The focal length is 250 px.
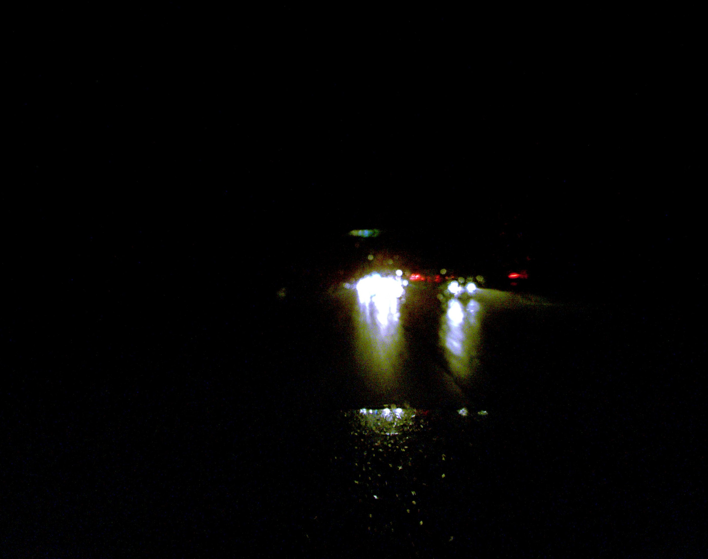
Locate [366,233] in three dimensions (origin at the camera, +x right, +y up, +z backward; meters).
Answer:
(0.90, 3.99, -20.46)

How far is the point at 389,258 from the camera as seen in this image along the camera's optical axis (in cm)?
285

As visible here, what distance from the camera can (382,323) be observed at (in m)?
9.35

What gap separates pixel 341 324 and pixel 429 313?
4.37 meters

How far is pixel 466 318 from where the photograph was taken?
962cm

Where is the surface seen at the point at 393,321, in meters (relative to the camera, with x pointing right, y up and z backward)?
(1.46, -1.51, -9.61)

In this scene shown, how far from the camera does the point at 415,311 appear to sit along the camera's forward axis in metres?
12.3

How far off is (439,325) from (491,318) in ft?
8.34

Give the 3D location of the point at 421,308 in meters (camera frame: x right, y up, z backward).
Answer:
(3.58, -1.41, -13.48)

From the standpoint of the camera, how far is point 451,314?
10944mm

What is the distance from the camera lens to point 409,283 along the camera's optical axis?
57408 mm

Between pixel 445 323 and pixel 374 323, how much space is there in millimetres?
2568

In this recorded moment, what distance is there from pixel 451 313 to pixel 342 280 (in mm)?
47303

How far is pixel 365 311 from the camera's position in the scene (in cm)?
1293

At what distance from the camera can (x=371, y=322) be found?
9.61m

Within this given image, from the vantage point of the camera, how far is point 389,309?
13.1 metres
